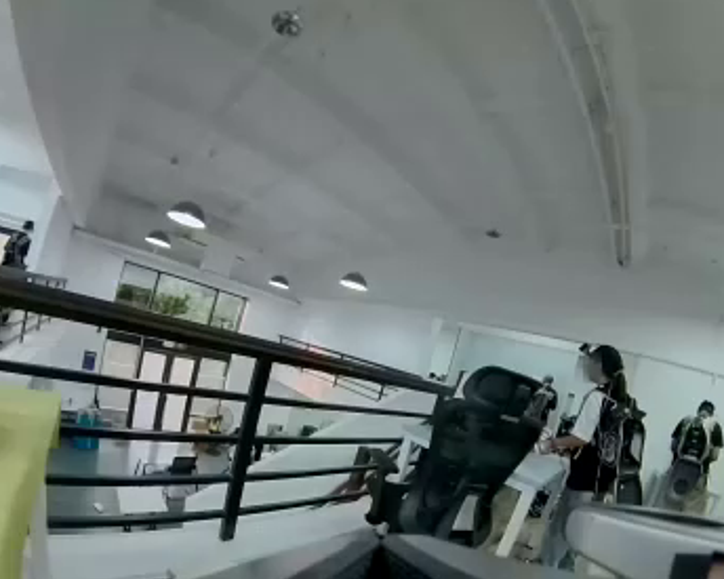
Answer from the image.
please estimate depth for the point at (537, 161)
3.38 meters.
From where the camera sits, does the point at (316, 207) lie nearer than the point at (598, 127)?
No.
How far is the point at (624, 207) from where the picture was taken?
3.01 meters.
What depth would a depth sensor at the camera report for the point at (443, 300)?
5.61 meters.
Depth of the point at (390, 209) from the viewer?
5.27 meters.
